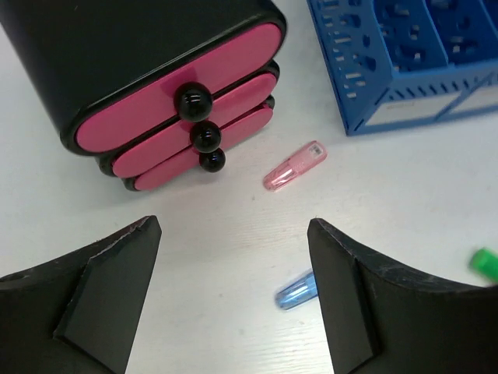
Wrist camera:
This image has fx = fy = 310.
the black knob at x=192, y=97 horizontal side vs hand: Left.
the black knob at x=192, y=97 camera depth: 22.5 cm.
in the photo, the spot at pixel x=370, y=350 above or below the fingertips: Below.
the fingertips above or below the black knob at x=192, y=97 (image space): Below.
